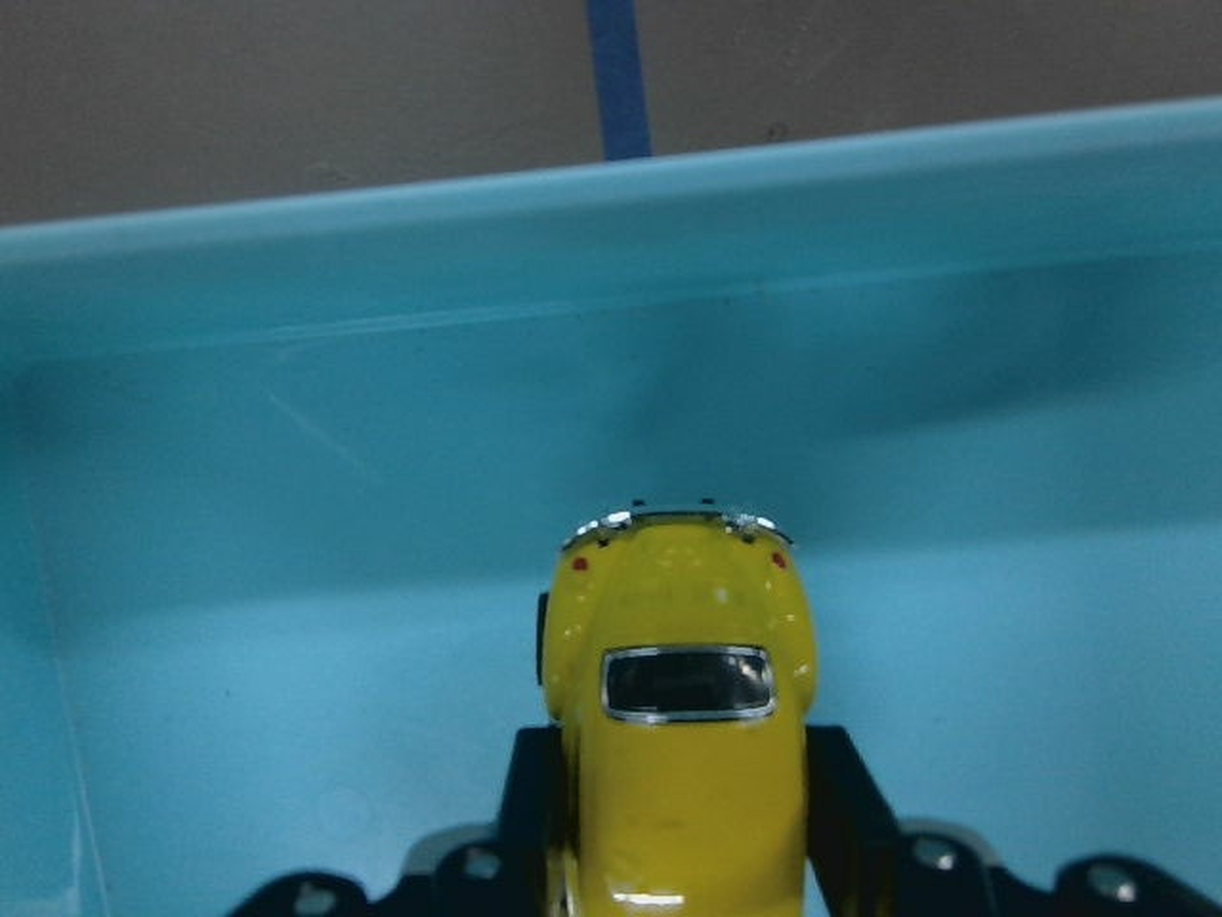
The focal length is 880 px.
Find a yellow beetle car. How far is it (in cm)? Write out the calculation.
Location: (676, 631)
Endpoints: (548, 711), (806, 711)
Size in pixels = 806 - 548 = 258 px
Actual size ≈ 4.1 cm
Distance from the camera = focal length × actual size / size in pixels = 880 × 4.1 / 258 = 14.0 cm
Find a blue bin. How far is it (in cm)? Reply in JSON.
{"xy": [312, 430], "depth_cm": 19.5}
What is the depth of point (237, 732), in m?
0.208
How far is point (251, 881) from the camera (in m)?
0.212
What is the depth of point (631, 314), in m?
0.189
